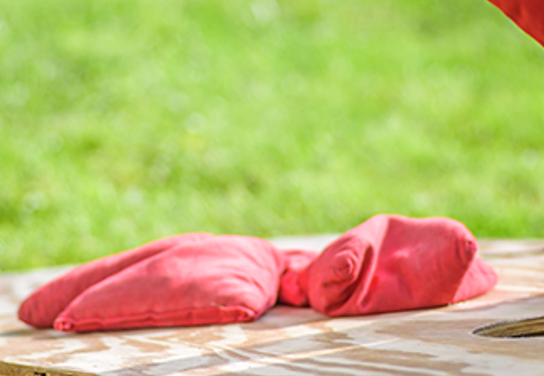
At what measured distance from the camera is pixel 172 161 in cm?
930

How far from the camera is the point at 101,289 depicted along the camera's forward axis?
4671 mm

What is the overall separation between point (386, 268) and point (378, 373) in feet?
3.72

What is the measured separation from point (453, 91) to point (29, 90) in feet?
6.03

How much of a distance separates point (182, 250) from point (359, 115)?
5346 millimetres

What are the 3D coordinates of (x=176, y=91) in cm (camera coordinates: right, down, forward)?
(-42, -42, 1036)

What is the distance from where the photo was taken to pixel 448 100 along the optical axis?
1019 centimetres

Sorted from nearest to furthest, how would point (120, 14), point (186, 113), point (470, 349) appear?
point (470, 349), point (186, 113), point (120, 14)

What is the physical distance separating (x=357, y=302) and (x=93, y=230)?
12.2ft

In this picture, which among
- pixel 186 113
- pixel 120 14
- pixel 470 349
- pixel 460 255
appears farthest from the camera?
pixel 120 14

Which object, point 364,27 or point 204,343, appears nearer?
point 204,343

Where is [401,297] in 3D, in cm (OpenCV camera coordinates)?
(24, 21, 450)

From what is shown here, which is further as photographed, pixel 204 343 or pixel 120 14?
pixel 120 14

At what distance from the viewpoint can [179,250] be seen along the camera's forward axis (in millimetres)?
4822

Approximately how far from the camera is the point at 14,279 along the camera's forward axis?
20.5 feet

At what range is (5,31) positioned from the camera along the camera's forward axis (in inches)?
448

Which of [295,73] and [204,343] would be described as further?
[295,73]

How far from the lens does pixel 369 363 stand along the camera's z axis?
355cm

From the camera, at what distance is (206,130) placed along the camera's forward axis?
9686 mm

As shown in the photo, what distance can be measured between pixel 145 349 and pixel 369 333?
1.30ft

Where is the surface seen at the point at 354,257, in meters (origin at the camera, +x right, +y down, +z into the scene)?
(0.15, 0.13, 4.44)

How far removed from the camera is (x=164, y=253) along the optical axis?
4.79 metres

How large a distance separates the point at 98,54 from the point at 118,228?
116 inches
